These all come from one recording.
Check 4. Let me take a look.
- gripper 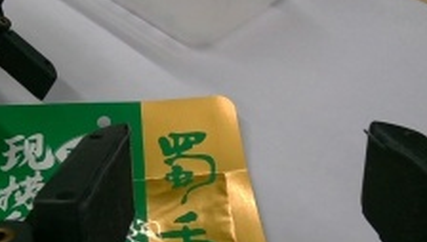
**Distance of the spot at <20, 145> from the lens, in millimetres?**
236 millimetres

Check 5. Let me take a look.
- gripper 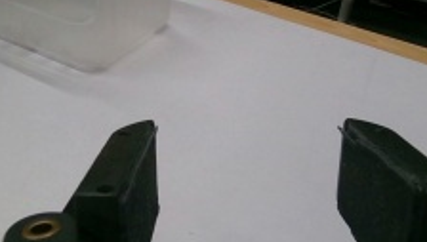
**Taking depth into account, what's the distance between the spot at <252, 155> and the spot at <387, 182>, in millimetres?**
226 millimetres

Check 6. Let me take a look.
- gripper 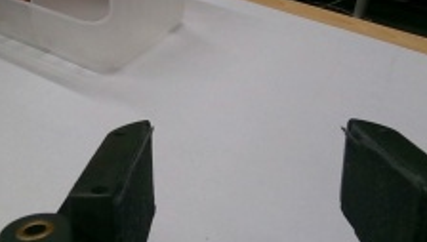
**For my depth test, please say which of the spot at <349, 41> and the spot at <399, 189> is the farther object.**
The spot at <349, 41>

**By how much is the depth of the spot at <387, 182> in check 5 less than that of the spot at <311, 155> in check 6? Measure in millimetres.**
219 millimetres

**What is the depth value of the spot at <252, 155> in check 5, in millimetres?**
302 millimetres

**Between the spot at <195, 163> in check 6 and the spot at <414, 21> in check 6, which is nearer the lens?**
The spot at <195, 163> in check 6

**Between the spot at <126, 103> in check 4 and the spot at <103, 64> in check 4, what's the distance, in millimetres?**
65 millimetres

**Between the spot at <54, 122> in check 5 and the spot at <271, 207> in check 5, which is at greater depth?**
The spot at <54, 122> in check 5

